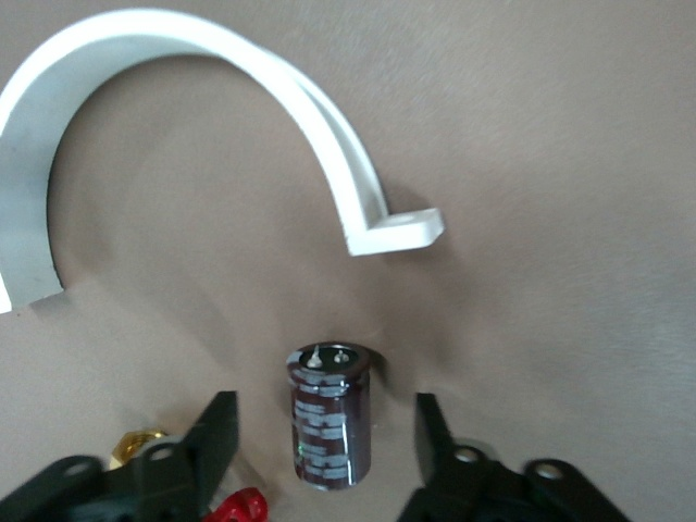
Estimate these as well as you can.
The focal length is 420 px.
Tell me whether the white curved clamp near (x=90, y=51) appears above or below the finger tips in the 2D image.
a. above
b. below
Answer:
a
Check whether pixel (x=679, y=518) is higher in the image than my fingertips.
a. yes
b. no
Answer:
b
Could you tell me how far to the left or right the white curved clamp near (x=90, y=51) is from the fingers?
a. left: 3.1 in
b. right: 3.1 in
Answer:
a
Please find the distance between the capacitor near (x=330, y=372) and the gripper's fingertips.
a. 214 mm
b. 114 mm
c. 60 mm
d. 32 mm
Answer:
d
